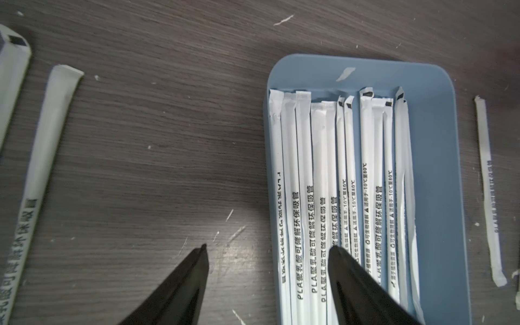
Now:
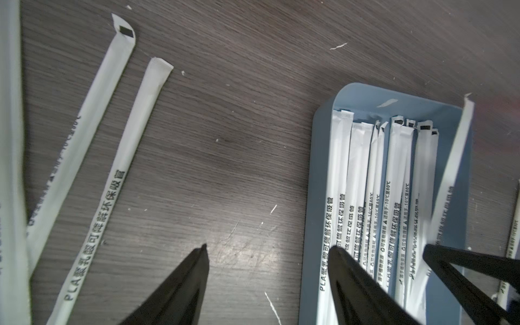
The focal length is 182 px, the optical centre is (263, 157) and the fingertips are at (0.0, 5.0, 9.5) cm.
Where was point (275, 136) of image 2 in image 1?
[220, 133]
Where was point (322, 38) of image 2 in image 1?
[261, 14]
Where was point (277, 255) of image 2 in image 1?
[242, 266]
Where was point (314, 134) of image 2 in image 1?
[265, 122]
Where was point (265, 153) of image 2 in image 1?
[211, 153]
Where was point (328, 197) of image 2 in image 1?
[293, 192]
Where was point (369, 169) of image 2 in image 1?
[338, 153]
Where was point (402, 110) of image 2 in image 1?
[367, 80]
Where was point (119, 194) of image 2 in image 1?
[36, 226]
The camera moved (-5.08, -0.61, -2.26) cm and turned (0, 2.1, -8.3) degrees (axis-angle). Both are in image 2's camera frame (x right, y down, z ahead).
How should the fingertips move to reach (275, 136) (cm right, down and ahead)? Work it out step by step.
In image 1: (220, 133)
Lens distortion: small
Without the rotation = (220, 133) rotated by (0, -2.1, 8.3) degrees = (217, 126)
Disparity in x = 217 - 275 = -58 px
Pixels from centre = 217 - 263 = -46 px
Depth = (focal length · move right - pixels from centre · move ahead) / disparity = (182 · (-5.08) - (-46) · (-2.26)) / (-58) = (-924.56 - 103.96) / (-58) = -1028.52 / (-58) = 17.7 cm
Right of the camera ≈ 1.3 cm
Down from the camera ≈ -1.9 cm
Offset = (right, down, depth) - fingertips = (1.3, -1.9, 17.7) - (0.0, 5.0, 9.5) = (1.3, -6.9, 8.2) cm
Would closing now pinch that exact spot? no
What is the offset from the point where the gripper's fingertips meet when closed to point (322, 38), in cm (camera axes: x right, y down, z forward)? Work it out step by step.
In image 1: (261, 14)
Lens distortion: small
Without the rotation = (261, 14) rotated by (0, -2.1, 8.3) degrees = (275, 15)
Disparity in x = 275 - 322 = -47 px
Pixels from centre = 275 - 263 = 12 px
Depth = (focal length · move right - pixels from centre · move ahead) / disparity = (182 · (-5.08) - 12 · (-2.26)) / (-47) = (-924.56 - (-27.12)) / (-47) = -897.44 / (-47) = 19.1 cm
Right of the camera ≈ 6.2 cm
Down from the camera ≈ -11.7 cm
Offset = (right, down, depth) - fingertips = (6.2, -11.7, 19.1) - (0.0, 5.0, 9.5) = (6.2, -16.7, 9.6) cm
Would closing now pinch that exact spot? no
